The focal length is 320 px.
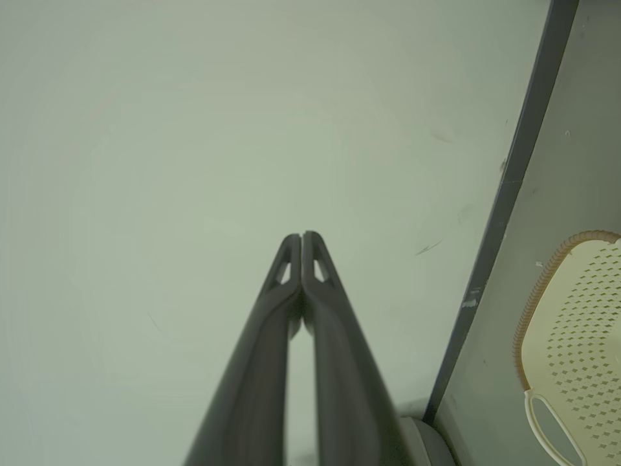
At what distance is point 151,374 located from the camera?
2.582 ft

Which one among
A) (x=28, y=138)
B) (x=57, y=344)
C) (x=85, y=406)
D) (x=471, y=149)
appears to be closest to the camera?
(x=28, y=138)

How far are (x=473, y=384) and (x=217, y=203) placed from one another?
0.824 meters

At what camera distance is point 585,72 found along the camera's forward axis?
464 mm

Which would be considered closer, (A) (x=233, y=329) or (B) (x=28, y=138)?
(B) (x=28, y=138)

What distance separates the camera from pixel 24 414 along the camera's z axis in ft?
2.635

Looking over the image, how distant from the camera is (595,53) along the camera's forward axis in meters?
0.445

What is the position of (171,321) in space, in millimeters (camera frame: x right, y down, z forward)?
(-310, 199, 692)

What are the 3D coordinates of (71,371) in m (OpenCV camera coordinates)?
(-0.585, 0.342, 0.730)

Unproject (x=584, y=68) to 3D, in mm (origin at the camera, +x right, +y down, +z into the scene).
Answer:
(392, -235, 465)

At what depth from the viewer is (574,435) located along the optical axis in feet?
1.352

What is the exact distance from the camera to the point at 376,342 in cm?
86.1

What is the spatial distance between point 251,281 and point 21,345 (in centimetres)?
54.2

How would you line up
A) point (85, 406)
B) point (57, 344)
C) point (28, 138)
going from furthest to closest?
point (85, 406) → point (57, 344) → point (28, 138)

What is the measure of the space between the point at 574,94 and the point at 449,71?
0.189 metres

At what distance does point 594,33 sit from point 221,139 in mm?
544

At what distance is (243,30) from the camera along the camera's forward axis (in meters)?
0.407

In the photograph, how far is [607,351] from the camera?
46.9 cm

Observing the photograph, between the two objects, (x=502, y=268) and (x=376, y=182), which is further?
(x=502, y=268)

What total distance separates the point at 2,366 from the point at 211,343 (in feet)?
1.637

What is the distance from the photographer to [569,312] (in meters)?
0.448

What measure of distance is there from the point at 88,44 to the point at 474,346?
1.012 metres

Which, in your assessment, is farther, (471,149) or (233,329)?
(233,329)
